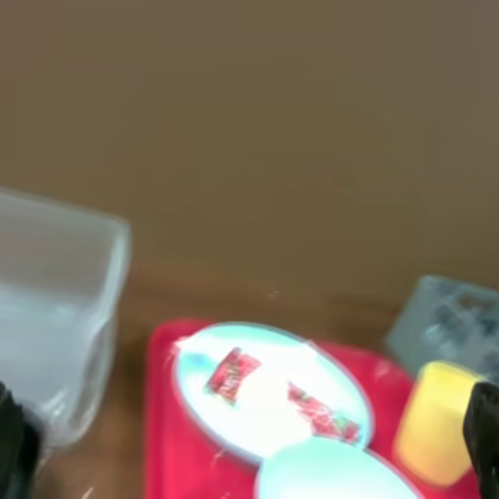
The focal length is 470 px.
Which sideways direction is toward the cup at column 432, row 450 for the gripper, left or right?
Right
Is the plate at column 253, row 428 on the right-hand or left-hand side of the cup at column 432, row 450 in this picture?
Left
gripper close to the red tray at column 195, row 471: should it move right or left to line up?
Left
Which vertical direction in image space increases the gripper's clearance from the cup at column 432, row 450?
Up
